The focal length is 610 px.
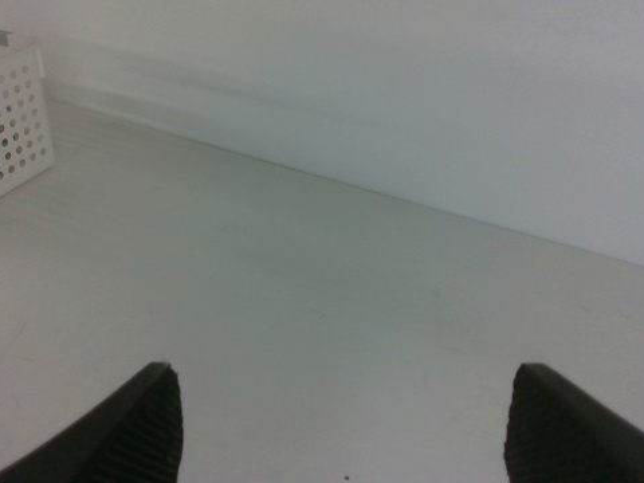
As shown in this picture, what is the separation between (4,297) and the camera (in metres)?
0.531

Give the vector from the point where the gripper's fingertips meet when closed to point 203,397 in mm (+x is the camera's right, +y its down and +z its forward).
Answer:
(-93, 84, 330)

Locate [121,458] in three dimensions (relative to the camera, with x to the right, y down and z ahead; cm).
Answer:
(-2.8, 3.1, 8.6)

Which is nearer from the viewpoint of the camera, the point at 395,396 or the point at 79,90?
the point at 395,396

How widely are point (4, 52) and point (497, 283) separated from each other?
0.582 m

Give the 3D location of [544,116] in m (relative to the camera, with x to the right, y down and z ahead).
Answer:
(0.203, -0.115, 0.560)

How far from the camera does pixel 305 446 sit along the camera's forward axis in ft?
1.369

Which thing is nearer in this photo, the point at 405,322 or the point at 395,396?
the point at 395,396

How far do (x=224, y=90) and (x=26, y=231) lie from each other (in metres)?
0.272

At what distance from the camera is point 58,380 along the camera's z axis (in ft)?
1.505

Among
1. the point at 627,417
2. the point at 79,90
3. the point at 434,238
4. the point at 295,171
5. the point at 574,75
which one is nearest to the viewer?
the point at 627,417

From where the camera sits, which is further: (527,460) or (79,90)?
(79,90)

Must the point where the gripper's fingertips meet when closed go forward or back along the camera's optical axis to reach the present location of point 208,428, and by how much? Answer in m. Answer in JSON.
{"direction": "forward", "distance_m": 0.309}

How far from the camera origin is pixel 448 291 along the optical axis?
550 millimetres

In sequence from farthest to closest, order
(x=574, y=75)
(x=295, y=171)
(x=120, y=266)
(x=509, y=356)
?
(x=295, y=171)
(x=120, y=266)
(x=574, y=75)
(x=509, y=356)

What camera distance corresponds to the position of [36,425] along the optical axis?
0.427 metres

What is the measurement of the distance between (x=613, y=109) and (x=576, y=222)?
0.117m

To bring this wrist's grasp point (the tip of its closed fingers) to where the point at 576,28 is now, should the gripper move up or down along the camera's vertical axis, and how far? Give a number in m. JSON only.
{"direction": "up", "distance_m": 0.209}

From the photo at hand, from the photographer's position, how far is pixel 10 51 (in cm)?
67.1

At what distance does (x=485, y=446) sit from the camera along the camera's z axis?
1.382 feet

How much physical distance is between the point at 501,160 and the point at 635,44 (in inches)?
6.00

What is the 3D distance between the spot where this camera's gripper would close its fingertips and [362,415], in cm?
33.5

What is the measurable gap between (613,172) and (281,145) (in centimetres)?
35.9

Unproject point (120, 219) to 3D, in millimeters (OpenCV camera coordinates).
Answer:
(-208, -23, 626)

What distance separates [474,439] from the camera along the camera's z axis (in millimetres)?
425

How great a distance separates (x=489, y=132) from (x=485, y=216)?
9.4 centimetres

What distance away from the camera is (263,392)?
453 millimetres
